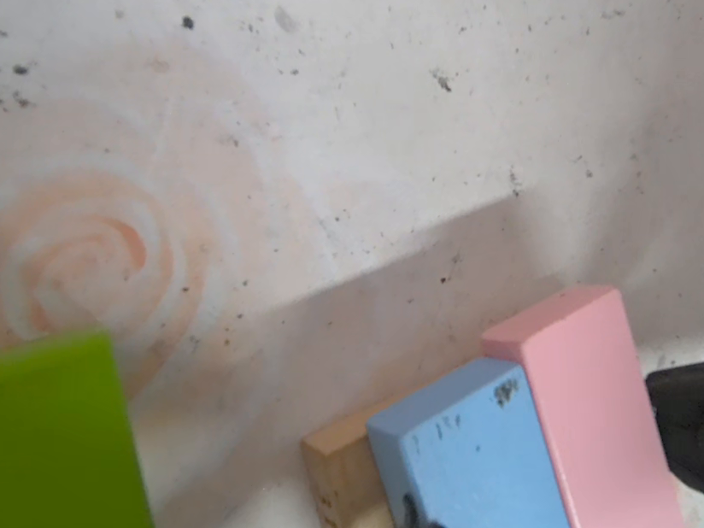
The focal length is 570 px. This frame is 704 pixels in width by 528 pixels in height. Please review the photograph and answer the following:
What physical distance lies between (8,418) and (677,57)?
0.629 ft

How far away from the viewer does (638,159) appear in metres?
0.161

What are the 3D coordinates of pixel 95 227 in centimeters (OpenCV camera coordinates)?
(-4.4, -0.6, 10.8)

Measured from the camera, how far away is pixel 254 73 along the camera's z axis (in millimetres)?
119

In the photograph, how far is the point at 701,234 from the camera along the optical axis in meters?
0.172

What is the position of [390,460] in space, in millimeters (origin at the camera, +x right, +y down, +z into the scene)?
(7, 32, 103)

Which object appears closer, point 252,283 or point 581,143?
point 252,283

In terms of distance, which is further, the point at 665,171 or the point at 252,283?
the point at 665,171

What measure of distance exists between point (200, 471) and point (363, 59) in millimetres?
86

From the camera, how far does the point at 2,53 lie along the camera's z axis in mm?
103

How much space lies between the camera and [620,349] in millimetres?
117

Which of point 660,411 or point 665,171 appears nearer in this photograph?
point 660,411

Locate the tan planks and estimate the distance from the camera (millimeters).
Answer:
(343, 485), 108 millimeters

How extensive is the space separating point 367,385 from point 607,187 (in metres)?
0.088

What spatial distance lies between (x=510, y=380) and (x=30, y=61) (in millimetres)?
99

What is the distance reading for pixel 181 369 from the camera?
11.2 cm

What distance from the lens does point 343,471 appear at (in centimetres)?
10.9

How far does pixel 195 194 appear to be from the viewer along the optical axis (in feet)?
0.374
